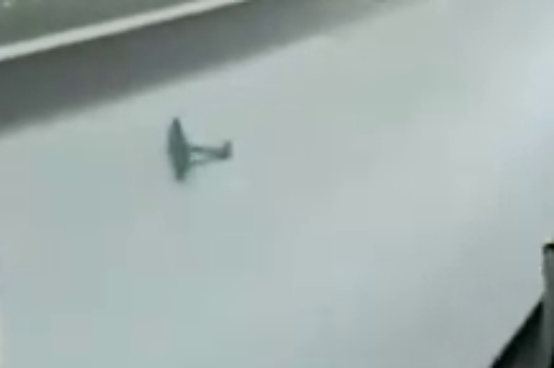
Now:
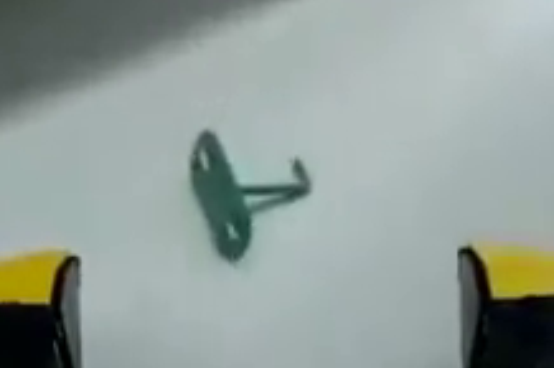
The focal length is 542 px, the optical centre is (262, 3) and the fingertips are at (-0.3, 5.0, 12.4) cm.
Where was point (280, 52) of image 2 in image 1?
[229, 90]
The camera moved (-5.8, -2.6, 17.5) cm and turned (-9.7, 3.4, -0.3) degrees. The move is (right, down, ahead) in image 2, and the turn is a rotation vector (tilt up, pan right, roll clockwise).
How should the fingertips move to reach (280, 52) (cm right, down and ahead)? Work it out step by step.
In image 1: (229, 90)
Lens distortion: small
Corrected for the turn = (229, 90) rotated by (9.7, -3.4, 0.3) degrees = (197, -3)
Parallax in x = 197 - 280 = -83 px
Pixels from centre = 197 - 262 = -65 px
Depth = (focal length * move right - pixels from centre * move ahead) / parallax = (542 * (-5.8) - (-65) * 17.5) / (-83) = (-3143.6 - (-1137.5)) / (-83) = -2006.1 / (-83) = 24.2 cm
Right of the camera = (x - centre x) * depth / focal length = (280 - 262) * 24.2 / 542 = 0.8 cm
Down from the camera = (y - centre y) * depth / focal length = (52 - 3) * 24.2 / 542 = 2.2 cm
Offset = (right, down, depth) - fingertips = (0.8, 2.2, 24.2) - (-0.3, 5.0, 12.4) = (1.1, -2.8, 11.8) cm
Between the fingers? no
